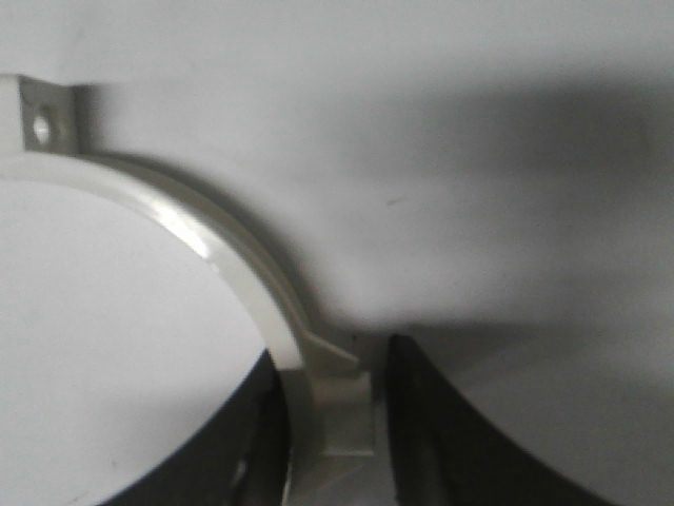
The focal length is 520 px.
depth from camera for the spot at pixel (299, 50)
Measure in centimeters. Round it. 12
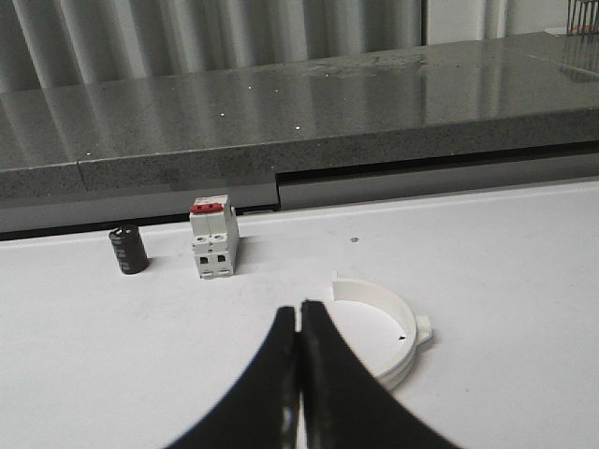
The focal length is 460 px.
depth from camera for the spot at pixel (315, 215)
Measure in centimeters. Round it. 58
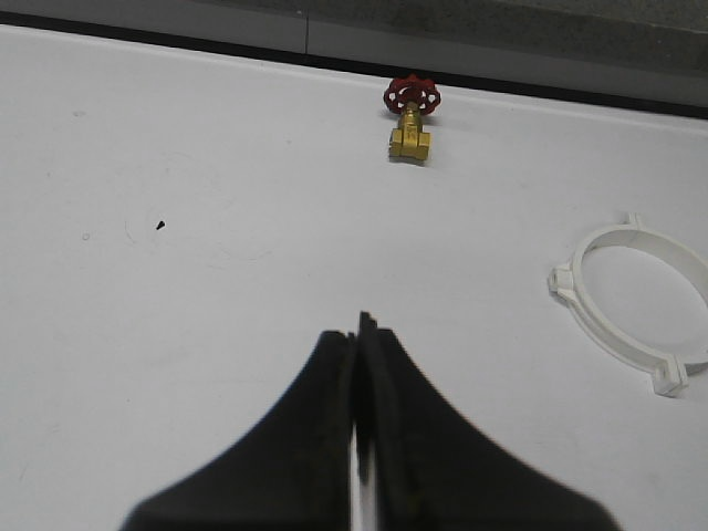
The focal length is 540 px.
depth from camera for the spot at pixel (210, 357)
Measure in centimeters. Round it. 35
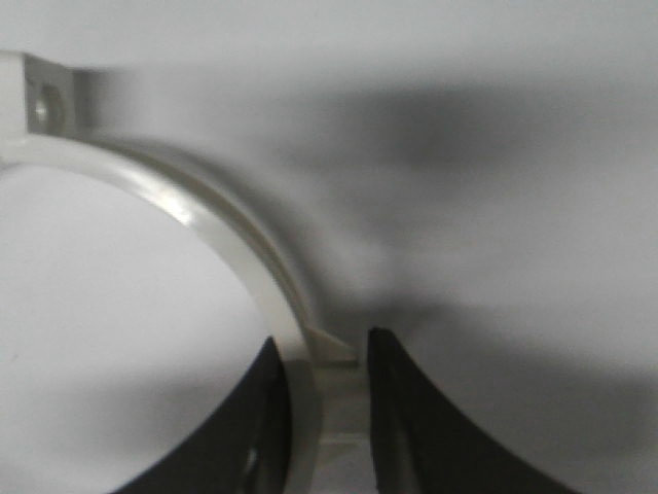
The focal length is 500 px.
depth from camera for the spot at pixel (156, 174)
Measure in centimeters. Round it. 10
